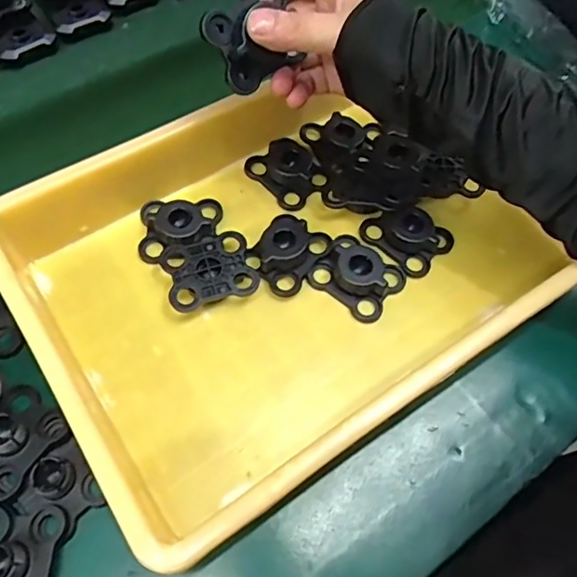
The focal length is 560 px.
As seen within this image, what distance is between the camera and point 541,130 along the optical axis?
31.4 cm

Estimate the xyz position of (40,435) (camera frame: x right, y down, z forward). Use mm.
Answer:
(-148, 88, 337)

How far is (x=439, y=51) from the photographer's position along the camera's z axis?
30.6cm

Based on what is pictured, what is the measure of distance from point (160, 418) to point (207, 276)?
0.318 feet

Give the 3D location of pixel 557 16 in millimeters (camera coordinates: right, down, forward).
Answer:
(251, -254, 524)

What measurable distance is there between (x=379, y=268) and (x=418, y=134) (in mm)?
93

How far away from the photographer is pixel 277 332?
1.264 ft

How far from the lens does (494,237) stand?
1.434 feet

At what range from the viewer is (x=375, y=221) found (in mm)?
424

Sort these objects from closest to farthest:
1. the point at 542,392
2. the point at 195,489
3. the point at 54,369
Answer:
the point at 54,369
the point at 195,489
the point at 542,392

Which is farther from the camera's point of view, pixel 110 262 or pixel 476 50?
pixel 110 262

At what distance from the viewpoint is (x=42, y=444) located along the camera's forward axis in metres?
0.331

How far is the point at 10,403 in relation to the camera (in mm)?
353

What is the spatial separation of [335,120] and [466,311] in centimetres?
18.2

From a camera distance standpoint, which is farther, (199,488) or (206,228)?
(206,228)

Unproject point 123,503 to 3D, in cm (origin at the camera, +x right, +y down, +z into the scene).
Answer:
(-8.0, 10.4, 27.6)

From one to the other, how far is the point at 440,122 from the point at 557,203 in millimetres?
84

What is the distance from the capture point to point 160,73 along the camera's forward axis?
45.5 cm

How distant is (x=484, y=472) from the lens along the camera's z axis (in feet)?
1.164

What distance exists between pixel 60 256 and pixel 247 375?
160mm

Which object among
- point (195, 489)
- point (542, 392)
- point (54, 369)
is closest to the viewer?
point (54, 369)

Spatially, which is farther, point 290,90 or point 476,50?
point 290,90

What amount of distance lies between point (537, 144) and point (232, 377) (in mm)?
231
